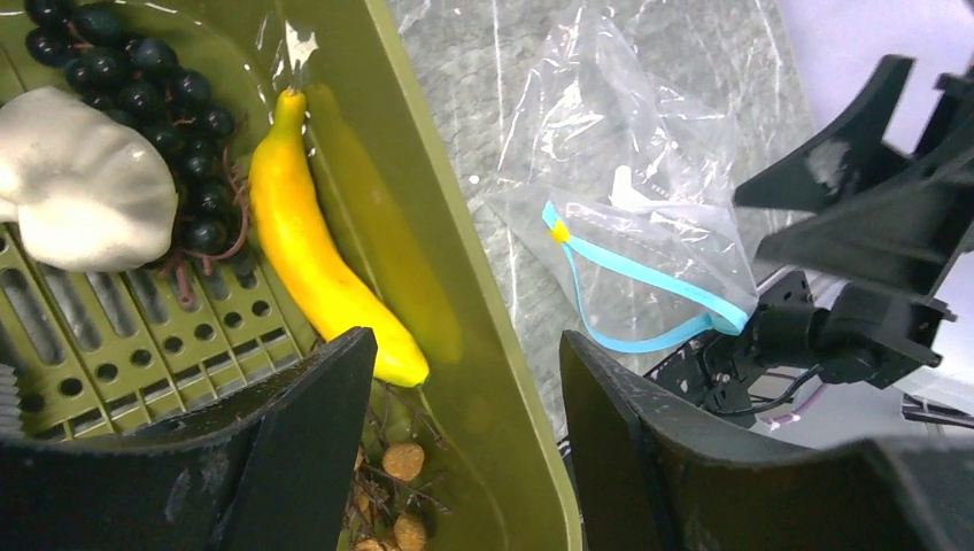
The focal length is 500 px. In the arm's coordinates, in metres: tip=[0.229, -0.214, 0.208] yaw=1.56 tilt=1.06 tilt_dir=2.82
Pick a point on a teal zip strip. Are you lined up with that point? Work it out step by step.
Teal zip strip: at (728, 321)
Where the gripper would land if lowered vertically: (329, 328)
Gap right in the image: about 0.374 m
Gap up in the image: about 0.010 m
Image right, in the arm's axes = (cos(yaw), sin(yaw)) = (cos(1.56), sin(1.56)) = (0.011, 1.000)
Image up, in the arm's axes = (-sin(yaw), cos(yaw)) = (-1.000, 0.011)
Move = gap right * image right + gap up * image up = 0.374 * (0.011, 1.000) + 0.010 * (-1.000, 0.011) = (-0.006, 0.374) m
Goal = tip + move = (0.229, -0.214) + (-0.006, 0.374) = (0.223, 0.160) m
Distance to move = sqrt((-0.006)^2 + 0.374^2) = 0.374 m
Lined up (within 0.02 m)? 0.374 >= 0.02, so no
